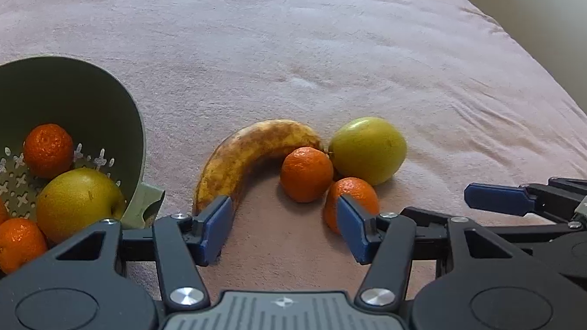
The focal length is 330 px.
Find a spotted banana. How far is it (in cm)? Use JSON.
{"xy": [247, 151], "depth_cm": 24.6}
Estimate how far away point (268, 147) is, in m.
0.258
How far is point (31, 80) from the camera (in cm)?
20.6
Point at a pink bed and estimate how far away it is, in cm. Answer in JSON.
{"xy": [282, 8], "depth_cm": 51.5}
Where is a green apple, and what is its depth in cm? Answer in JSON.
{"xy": [369, 150], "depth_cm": 25.7}
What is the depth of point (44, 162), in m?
0.199
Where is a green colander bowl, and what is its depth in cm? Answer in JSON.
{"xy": [115, 104], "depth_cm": 21.3}
